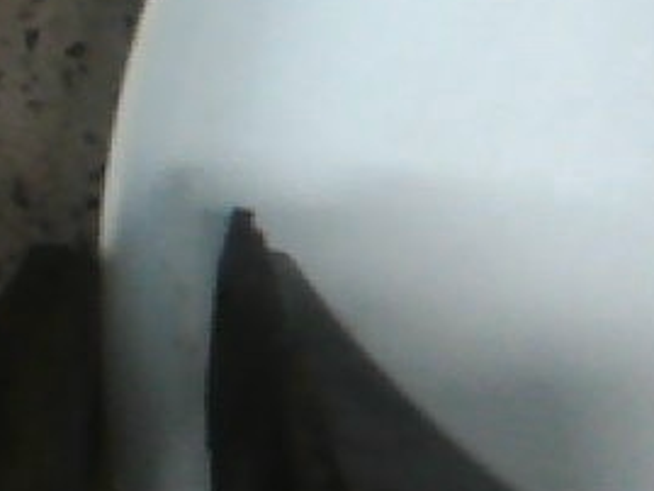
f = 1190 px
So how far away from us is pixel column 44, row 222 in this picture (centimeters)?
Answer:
13.0cm
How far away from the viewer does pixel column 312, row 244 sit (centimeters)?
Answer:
14.2cm
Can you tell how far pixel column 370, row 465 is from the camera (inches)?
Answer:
3.4in
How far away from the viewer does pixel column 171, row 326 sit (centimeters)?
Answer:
13.4cm
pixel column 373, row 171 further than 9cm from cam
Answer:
yes
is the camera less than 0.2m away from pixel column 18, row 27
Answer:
yes
